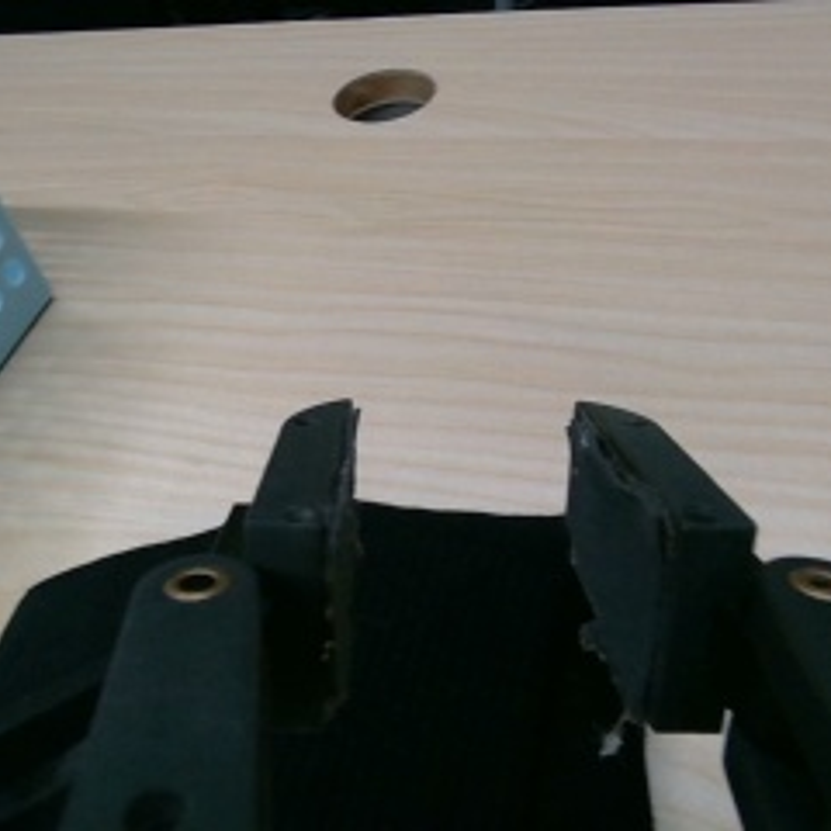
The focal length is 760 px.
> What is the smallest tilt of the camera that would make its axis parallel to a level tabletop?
about 50°
